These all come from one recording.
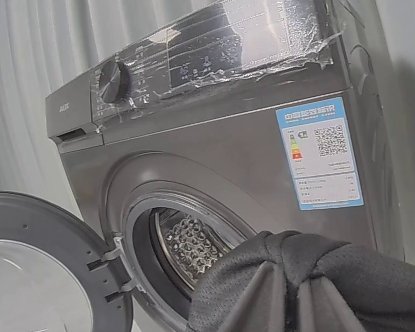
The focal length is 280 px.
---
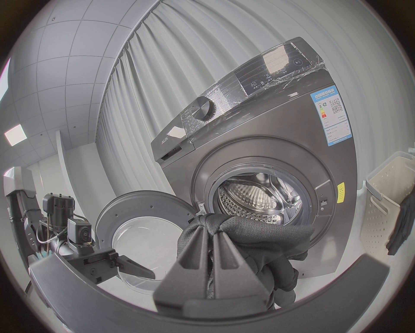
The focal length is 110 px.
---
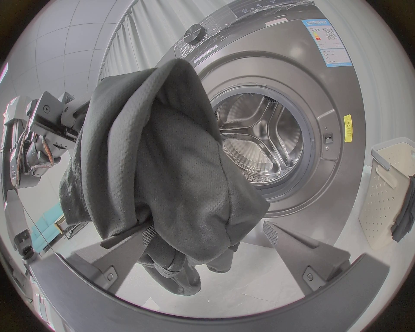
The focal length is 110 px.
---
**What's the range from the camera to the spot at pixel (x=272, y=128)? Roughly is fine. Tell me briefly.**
Approximately 45 cm.

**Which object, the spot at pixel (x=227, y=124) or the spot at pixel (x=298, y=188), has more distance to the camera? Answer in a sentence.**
The spot at pixel (x=227, y=124) is further away.

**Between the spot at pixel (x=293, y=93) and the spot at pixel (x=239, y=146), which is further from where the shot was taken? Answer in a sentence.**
My answer is the spot at pixel (x=239, y=146).

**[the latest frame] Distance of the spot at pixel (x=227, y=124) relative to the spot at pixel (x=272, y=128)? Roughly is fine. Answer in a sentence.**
My estimate is 23 cm.

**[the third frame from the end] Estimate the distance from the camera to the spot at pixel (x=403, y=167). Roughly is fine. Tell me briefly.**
67 cm or so.

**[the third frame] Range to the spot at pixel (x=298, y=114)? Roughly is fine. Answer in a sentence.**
Its depth is about 17 cm.

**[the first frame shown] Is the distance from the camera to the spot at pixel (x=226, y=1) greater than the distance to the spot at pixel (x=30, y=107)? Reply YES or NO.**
NO.

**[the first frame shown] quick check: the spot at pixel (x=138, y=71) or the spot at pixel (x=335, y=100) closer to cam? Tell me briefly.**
Going with the spot at pixel (x=335, y=100).

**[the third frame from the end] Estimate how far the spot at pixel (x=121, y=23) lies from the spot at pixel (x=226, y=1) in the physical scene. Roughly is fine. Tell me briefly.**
~100 cm

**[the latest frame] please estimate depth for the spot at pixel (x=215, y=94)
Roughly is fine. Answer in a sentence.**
The spot at pixel (x=215, y=94) sits about 25 cm away.

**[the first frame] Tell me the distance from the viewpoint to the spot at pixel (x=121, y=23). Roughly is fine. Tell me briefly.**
Maybe 108 cm.

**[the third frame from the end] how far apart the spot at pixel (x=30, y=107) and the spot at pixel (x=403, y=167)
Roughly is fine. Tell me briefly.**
Looks like 208 cm.

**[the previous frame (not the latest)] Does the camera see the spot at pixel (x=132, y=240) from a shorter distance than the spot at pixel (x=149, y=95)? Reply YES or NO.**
YES.

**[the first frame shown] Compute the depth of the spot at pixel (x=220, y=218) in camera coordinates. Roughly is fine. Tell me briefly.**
37 cm, roughly.

